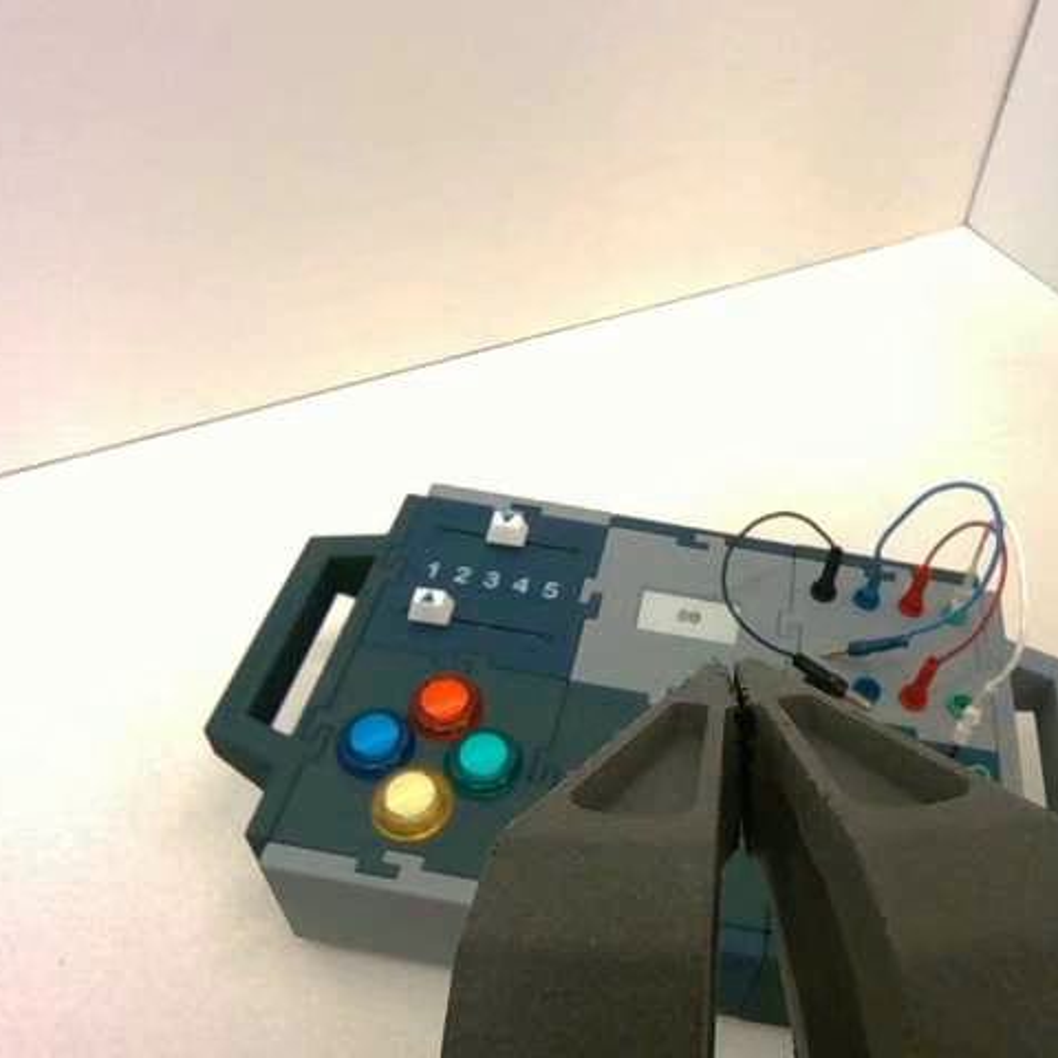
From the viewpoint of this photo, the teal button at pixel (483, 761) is 39.9 centimetres away.
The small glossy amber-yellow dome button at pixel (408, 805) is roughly 3.1 centimetres across.
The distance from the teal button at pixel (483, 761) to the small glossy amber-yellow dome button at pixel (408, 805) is 3.5 centimetres.
